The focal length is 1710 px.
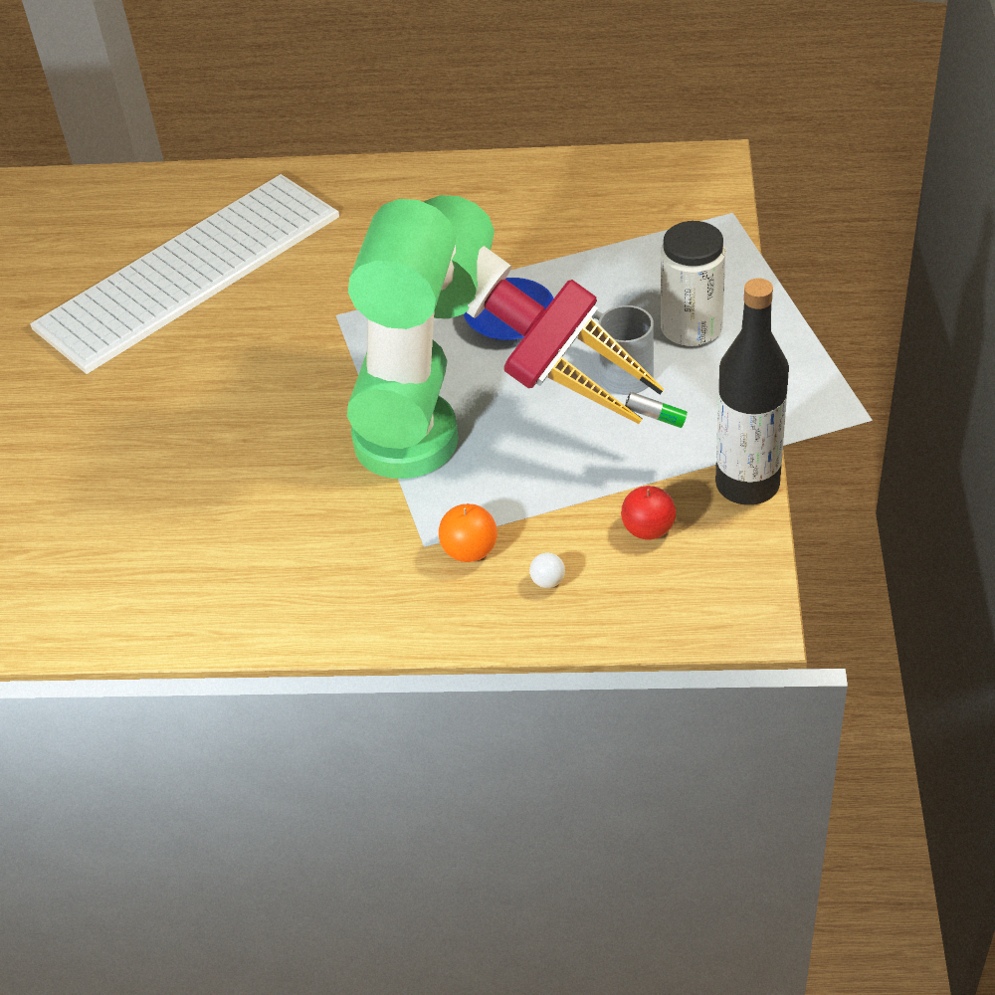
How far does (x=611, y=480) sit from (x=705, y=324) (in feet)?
0.858

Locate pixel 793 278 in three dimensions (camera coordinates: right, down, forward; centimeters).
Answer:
(61.1, -45.3, 352.5)

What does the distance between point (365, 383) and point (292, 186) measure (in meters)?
0.574

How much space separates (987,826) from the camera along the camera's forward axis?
7.140ft

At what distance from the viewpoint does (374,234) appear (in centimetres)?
186.3

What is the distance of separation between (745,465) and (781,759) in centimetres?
40.0

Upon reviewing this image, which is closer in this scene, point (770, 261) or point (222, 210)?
point (222, 210)

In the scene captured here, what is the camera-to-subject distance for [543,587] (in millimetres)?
1923

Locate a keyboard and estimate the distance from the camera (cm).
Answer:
(182, 273), 233.2 cm

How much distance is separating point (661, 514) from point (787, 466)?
128.9cm

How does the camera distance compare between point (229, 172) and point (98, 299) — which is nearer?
point (98, 299)

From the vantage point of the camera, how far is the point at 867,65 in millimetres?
4016

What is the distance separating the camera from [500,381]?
7.112 ft

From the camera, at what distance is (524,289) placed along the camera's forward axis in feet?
7.429

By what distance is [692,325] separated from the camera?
2153 mm

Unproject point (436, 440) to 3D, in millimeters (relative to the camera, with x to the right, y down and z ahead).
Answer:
(-74, -69, 2056)

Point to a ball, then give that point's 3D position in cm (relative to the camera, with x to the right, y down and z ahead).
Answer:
(547, 570), at (5.6, 8.2, 190.7)

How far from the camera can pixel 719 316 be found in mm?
2166

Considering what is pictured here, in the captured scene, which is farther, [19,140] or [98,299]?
[19,140]
